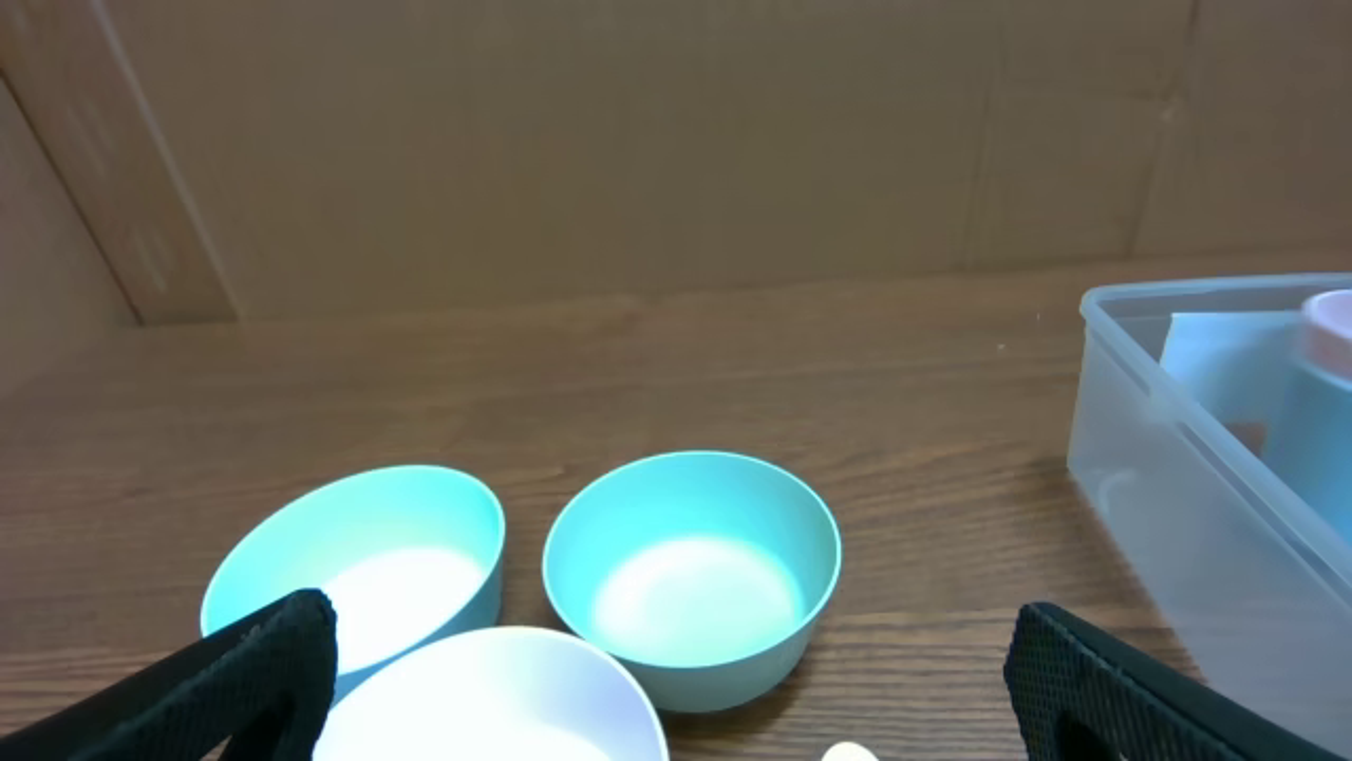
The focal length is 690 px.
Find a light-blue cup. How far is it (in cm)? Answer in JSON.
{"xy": [691, 548], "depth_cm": 33.2}
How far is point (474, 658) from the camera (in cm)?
24.2
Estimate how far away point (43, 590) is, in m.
0.348
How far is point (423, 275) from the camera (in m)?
0.610
